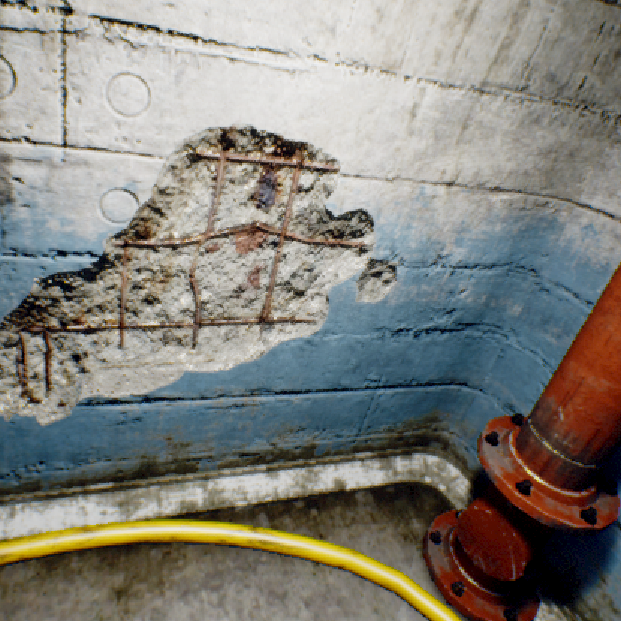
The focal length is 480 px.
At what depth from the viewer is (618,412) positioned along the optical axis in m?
1.65

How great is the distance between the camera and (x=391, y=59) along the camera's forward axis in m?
1.40

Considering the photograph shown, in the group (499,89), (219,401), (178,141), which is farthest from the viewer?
(219,401)

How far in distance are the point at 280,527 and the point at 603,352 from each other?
1518 millimetres

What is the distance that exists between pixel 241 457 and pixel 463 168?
1546 mm

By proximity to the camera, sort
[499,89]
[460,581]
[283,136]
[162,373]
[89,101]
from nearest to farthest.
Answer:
[89,101]
[283,136]
[499,89]
[162,373]
[460,581]

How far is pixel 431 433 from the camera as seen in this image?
8.69 feet

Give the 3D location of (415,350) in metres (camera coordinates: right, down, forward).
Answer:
(0.46, 0.17, 2.23)

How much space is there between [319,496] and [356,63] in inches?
77.4

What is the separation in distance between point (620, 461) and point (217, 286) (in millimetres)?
1613

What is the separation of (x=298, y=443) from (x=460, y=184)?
136cm

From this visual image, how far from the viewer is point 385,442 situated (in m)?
2.56

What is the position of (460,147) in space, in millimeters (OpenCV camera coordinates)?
(520, -580, 1672)

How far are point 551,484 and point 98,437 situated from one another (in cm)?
168

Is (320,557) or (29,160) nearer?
(29,160)

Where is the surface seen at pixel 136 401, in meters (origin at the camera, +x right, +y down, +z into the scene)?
(-0.67, 0.34, 1.84)

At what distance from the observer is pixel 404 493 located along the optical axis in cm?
263

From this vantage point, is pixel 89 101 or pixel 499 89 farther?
pixel 499 89

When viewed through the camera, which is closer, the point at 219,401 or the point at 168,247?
the point at 168,247

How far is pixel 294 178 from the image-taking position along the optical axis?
1517 mm

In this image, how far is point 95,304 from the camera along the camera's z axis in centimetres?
153

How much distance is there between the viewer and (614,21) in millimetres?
1578

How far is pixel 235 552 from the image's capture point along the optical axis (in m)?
2.14
